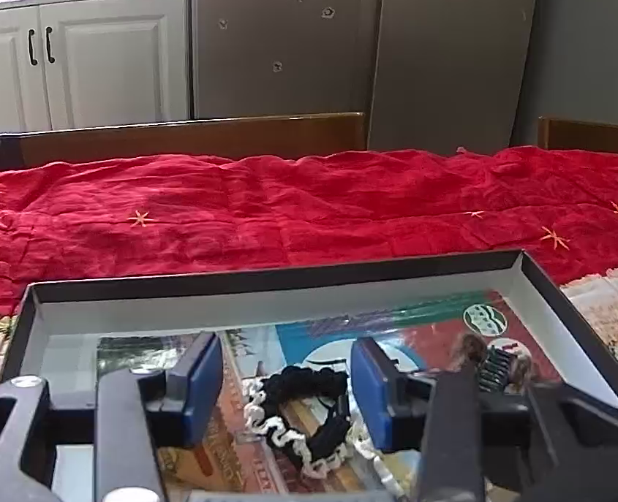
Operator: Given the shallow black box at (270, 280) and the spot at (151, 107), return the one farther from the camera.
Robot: the spot at (151, 107)
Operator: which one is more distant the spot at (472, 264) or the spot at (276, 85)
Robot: the spot at (276, 85)
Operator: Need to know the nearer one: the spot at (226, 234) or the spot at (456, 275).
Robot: the spot at (456, 275)
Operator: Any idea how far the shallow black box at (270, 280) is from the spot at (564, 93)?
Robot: 52.1 inches
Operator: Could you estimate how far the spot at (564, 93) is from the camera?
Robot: 52.5 inches
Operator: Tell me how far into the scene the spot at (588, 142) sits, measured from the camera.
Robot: 27.4 inches
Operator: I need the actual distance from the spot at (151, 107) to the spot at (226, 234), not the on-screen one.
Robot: 52.8 inches
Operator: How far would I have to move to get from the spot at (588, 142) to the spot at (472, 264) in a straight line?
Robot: 19.0 inches
